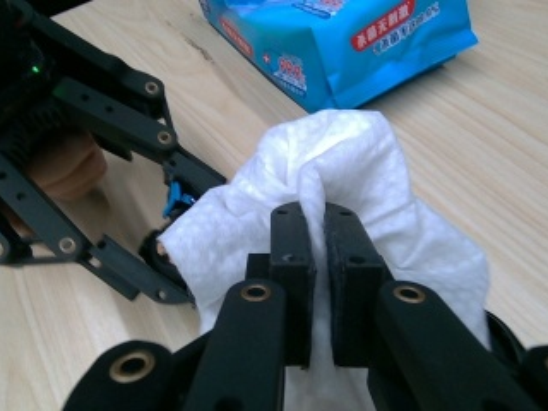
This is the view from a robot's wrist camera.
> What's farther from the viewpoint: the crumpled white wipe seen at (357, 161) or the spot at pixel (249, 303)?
I'd go with the crumpled white wipe seen at (357, 161).
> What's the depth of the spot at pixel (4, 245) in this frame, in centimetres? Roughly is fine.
That's 13 cm.
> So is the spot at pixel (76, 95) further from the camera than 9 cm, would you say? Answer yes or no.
Yes
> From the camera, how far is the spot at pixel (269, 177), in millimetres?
Close to 94 mm.
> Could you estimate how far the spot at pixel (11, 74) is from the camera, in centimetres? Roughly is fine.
It's 14 cm away.
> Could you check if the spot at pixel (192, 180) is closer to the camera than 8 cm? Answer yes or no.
No
